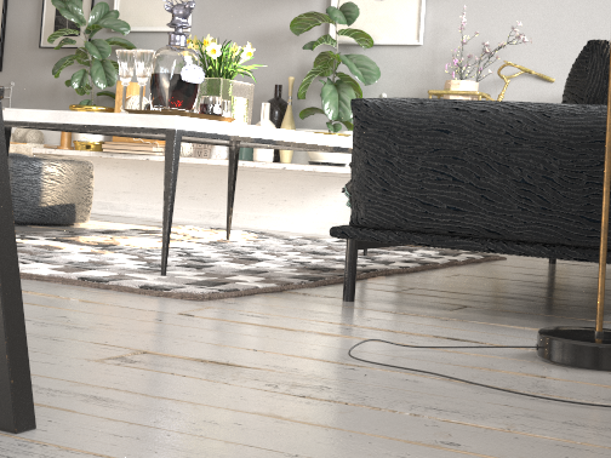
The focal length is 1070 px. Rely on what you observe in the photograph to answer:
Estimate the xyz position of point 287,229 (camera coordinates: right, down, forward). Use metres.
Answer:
(-0.10, 0.00, 6.24)

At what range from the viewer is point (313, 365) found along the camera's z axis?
2.08m

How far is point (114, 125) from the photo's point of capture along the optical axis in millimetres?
3444

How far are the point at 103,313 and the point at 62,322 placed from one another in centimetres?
20

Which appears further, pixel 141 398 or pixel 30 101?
pixel 30 101

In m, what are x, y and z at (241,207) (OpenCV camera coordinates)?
(-0.37, -0.13, 6.41)

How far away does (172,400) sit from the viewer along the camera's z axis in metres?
1.72

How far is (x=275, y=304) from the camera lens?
9.64ft

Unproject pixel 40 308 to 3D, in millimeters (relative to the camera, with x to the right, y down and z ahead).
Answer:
(-628, 184, 2647)

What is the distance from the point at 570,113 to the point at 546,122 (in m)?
0.07

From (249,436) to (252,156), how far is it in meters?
4.72

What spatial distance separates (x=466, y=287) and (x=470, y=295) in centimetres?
21

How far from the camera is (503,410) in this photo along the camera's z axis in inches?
68.9

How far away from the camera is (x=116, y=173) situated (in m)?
6.86

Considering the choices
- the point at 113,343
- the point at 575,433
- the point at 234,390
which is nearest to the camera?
the point at 575,433

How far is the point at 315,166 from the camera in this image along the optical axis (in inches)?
229

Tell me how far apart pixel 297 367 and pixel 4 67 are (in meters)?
5.79

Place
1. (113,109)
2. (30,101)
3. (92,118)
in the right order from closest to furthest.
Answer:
(92,118), (113,109), (30,101)

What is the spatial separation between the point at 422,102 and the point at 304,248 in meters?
1.89

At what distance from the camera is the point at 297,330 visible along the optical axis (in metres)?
2.52

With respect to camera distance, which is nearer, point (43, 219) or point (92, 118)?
point (92, 118)

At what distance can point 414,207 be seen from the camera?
2923 millimetres

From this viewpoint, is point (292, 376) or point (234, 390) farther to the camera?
point (292, 376)
